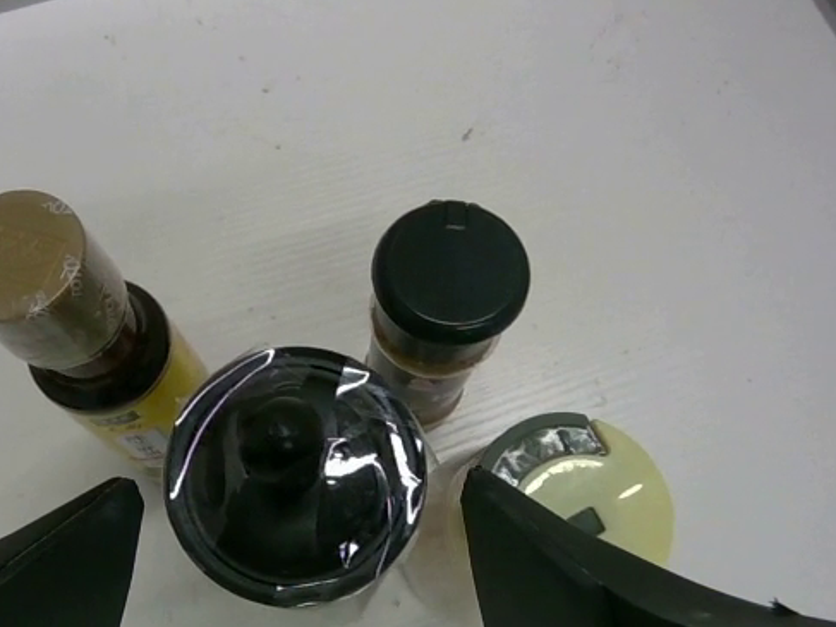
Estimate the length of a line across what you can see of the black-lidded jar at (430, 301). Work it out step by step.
Actual size ~ 3.8 cm
Endpoints: (372, 261), (494, 344)
Size in pixels = sqrt((494 - 372)**2 + (344 - 261)**2) = 148 px
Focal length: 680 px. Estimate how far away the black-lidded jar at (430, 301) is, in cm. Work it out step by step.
Distance from the camera = focal length * actual size / size in pixels = 680 * 3.8 / 148 = 17.5 cm
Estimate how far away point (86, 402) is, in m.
0.17
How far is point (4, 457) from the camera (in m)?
0.27
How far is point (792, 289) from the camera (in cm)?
28.4
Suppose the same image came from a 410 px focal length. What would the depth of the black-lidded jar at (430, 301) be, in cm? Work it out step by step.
Distance from the camera = focal length * actual size / size in pixels = 410 * 3.8 / 148 = 10.5 cm
